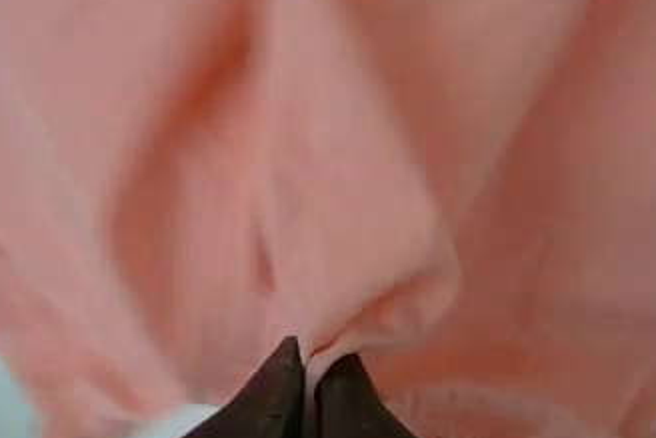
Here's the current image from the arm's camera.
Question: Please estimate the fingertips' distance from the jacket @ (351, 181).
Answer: 6.6 centimeters

